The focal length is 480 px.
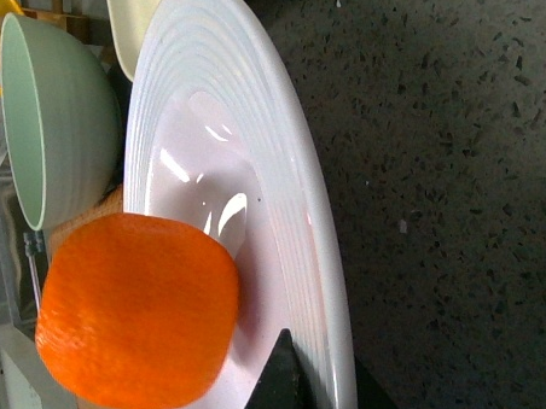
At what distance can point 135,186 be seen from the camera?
22.6 centimetres

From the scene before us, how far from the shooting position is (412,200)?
0.439 feet

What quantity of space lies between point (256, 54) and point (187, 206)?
0.126 meters

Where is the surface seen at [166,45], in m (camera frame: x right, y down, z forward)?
(-0.035, -0.052, 0.160)

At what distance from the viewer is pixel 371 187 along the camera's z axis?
0.477 feet

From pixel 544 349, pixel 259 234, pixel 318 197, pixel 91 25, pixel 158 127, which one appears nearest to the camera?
pixel 318 197

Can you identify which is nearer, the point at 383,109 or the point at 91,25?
the point at 383,109

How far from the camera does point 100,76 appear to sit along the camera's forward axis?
0.297 metres

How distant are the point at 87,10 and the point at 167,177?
0.205 metres

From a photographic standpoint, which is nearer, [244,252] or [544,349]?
[544,349]

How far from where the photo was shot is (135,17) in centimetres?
26.3

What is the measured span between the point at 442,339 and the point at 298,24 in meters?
0.109

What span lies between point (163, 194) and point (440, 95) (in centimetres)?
13.0

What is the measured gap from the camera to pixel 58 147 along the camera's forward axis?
264mm

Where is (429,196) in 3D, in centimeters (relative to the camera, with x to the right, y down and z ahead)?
(4.1, -0.2, 12.9)

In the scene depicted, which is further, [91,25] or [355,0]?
[91,25]

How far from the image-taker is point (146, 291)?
142 mm

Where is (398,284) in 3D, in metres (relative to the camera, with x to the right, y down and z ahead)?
(0.036, 0.023, 0.141)

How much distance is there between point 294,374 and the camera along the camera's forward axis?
82mm

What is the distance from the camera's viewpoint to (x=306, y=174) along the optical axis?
0.231ft

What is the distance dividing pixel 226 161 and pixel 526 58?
0.321 feet

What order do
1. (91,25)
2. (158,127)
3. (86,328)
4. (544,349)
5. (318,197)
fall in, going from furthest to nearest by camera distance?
(91,25) → (158,127) → (86,328) → (544,349) → (318,197)
